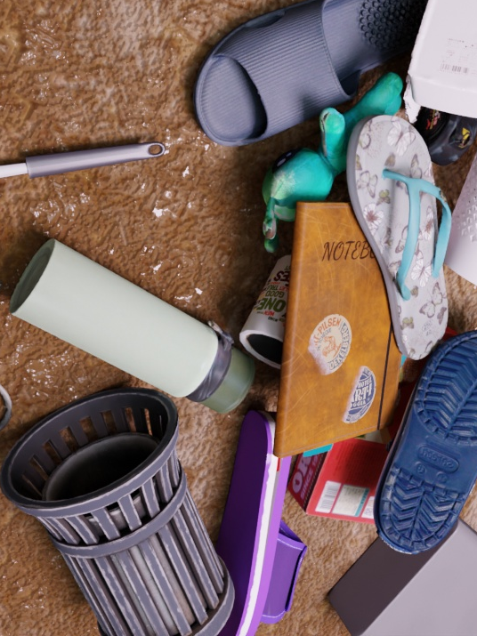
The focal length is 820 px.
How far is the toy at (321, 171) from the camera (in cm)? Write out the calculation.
Edges: (400, 76), (262, 229)
Physical size across the line of sight: about 18.8 cm
Apparent size = sqrt((400 - 262)^2 + (229 - 76)^2) = 206 px
Distance from the camera = focal length * physical size / apparent size = 820 * 18.8 / 206 = 74.8 cm
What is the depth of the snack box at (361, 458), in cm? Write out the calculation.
Edges: (404, 382), (364, 523)
Physical size across the line of sight: about 16.2 cm
Apparent size = sqrt((404 - 364)^2 + (523 - 382)^2) = 147 px
Distance from the camera = focal length * physical size / apparent size = 820 * 16.2 / 147 = 90.4 cm
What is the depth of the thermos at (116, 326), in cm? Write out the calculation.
Edges: (24, 270), (251, 386)
Physical size across the line of sight: about 23.8 cm
Apparent size = sqrt((251 - 24)^2 + (386 - 270)^2) = 255 px
Distance from the camera = focal length * physical size / apparent size = 820 * 23.8 / 255 = 76.5 cm
